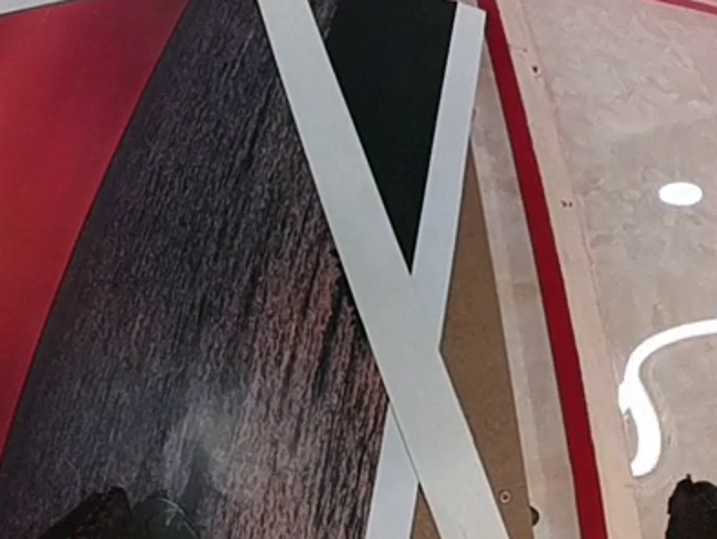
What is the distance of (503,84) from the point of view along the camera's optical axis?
1.023 ft

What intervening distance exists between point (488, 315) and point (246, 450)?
0.11 m

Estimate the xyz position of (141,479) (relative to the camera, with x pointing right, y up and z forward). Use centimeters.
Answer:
(-7.8, -7.6, 21.4)

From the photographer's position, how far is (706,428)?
0.27 metres

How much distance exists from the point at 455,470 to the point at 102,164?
0.621ft

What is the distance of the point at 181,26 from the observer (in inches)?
11.43

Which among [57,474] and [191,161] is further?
[191,161]

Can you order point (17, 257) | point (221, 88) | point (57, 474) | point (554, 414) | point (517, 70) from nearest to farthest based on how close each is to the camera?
point (57, 474), point (17, 257), point (554, 414), point (221, 88), point (517, 70)

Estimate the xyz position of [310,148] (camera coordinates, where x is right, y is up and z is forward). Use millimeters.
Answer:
(-21, 53, 277)

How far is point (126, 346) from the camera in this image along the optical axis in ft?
0.76

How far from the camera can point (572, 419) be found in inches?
9.87

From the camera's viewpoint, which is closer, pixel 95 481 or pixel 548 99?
pixel 95 481

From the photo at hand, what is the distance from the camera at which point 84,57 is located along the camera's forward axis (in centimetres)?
27.4

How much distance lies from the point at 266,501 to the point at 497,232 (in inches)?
5.99

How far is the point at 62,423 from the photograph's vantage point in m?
0.22

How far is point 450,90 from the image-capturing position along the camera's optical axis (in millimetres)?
303

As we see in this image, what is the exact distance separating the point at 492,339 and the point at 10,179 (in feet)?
0.70

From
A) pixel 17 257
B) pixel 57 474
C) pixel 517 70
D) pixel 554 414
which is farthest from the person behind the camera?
pixel 517 70

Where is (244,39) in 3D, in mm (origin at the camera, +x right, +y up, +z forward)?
(-56, 110, 293)

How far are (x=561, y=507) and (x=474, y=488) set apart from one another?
1.60 inches

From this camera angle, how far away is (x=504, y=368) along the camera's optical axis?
25.6 cm

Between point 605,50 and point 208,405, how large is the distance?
0.29 m

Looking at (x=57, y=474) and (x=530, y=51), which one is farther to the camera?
(x=530, y=51)
